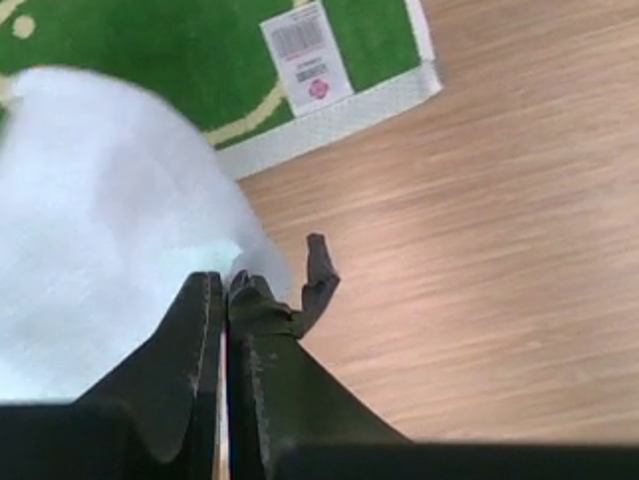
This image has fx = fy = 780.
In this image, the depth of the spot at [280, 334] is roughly 4.3 in.
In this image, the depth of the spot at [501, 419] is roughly 15.5 in.
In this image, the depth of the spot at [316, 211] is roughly 15.0 in.
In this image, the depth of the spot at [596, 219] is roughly 14.4 in.
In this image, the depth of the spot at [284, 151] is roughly 14.7 in.
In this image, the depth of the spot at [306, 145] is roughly 14.7 in.
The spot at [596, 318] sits 14.8 in from the camera.
